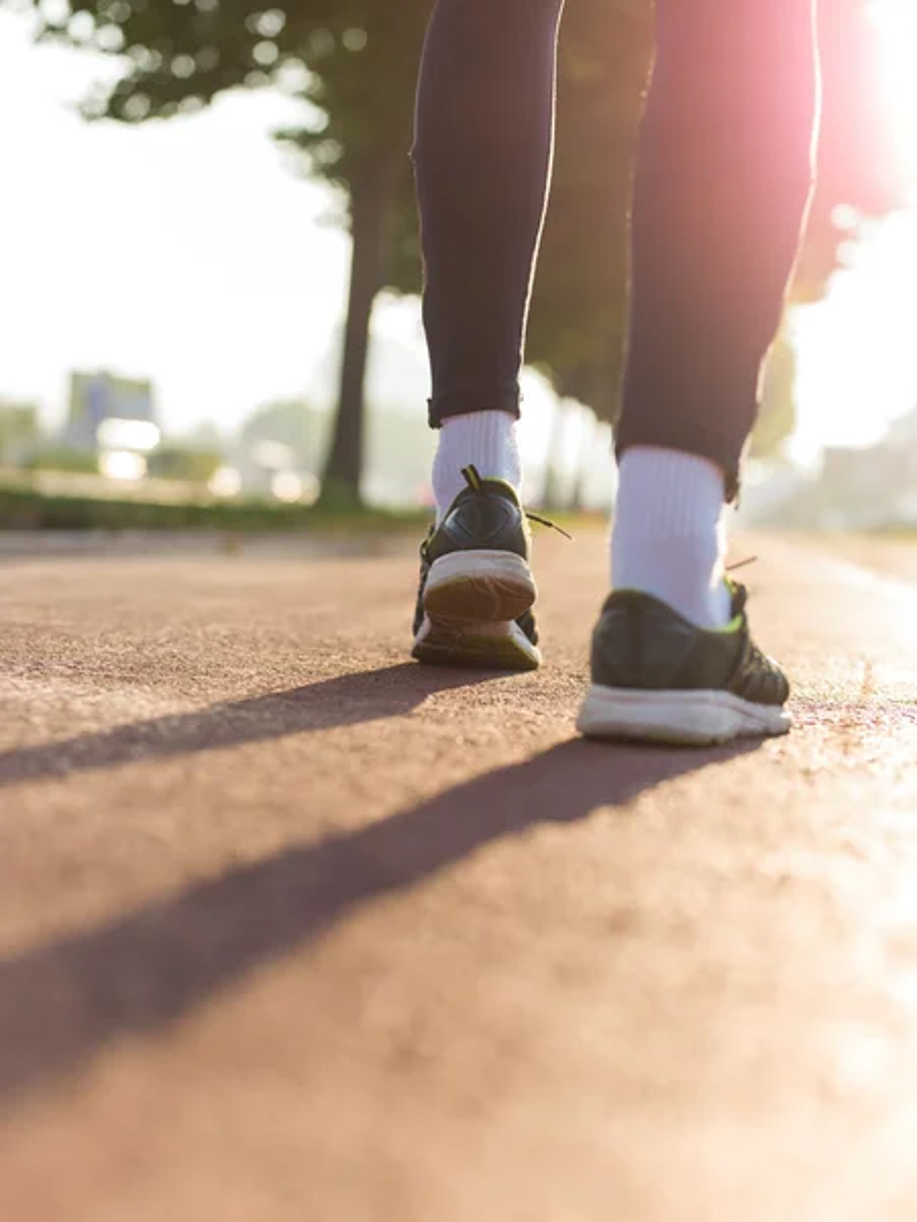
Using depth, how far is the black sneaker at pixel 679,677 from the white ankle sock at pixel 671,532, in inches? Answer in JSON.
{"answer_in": 4}
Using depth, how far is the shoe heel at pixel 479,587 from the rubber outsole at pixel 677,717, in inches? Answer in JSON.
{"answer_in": 11}
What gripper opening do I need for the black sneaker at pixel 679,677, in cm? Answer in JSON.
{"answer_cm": 12}
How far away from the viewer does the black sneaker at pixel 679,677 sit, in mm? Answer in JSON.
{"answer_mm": 1463}
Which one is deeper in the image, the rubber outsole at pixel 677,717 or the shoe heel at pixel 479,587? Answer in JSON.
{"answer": "shoe heel"}
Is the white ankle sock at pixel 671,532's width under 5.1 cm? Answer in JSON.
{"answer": false}
